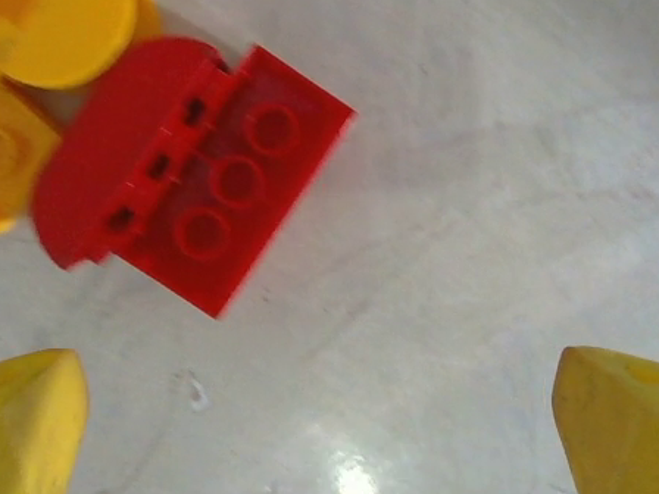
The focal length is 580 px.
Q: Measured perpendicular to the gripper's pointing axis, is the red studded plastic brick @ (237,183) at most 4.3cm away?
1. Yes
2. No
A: 1. Yes
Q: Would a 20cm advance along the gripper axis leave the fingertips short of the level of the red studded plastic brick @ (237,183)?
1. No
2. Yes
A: 1. No
